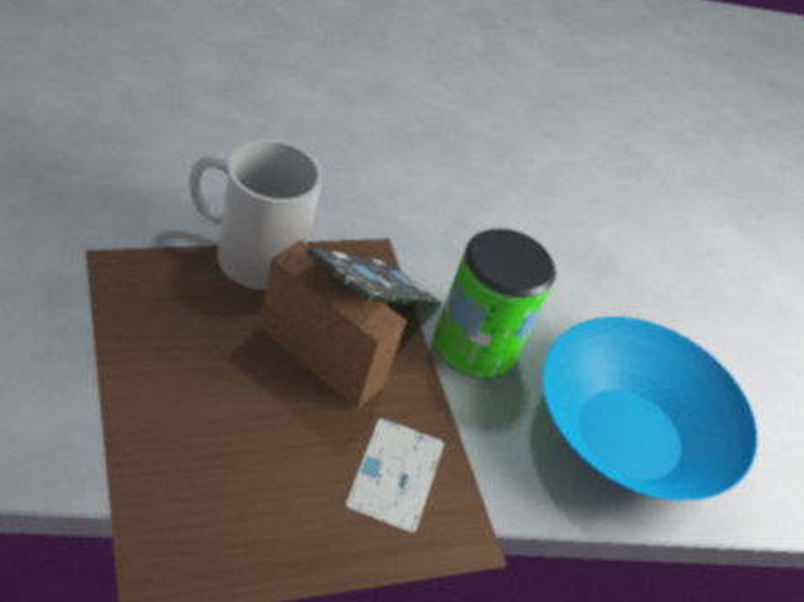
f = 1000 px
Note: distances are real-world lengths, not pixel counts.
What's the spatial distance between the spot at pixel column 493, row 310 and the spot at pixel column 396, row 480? 14.9 centimetres
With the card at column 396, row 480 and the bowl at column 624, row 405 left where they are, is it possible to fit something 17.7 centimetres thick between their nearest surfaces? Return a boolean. False
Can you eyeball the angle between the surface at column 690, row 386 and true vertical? 47 degrees
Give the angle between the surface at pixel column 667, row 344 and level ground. 51 degrees
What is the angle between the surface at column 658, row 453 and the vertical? 90 degrees
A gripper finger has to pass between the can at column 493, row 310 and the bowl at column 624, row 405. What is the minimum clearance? 2.1 centimetres
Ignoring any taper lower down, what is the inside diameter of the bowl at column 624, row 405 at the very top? 17.6 centimetres
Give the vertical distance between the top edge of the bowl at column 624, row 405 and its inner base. 4.4 centimetres
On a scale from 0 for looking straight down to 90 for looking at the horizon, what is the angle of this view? 44 degrees
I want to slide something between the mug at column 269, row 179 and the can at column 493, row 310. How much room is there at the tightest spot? 12.7 centimetres
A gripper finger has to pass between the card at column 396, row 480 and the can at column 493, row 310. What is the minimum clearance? 7.1 centimetres
